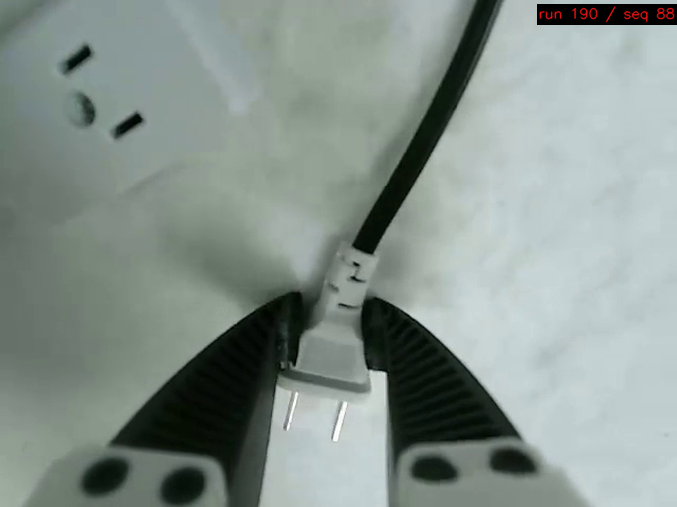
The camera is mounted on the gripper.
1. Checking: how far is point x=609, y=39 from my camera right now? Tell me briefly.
Roughly 9.0 centimetres from the viewpoint.
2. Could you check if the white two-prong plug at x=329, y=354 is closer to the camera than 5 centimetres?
No.
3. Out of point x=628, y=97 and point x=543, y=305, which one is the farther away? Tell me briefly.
Point x=543, y=305, by depth.
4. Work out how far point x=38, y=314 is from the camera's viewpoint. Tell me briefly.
12.1 centimetres, roughly.
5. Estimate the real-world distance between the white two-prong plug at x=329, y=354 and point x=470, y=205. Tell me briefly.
Somewhere around 5.0 centimetres.
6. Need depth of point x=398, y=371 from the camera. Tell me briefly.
Roughly 9.9 centimetres from the viewpoint.
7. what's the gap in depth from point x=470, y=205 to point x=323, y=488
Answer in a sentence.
Depth difference is 4.2 centimetres.
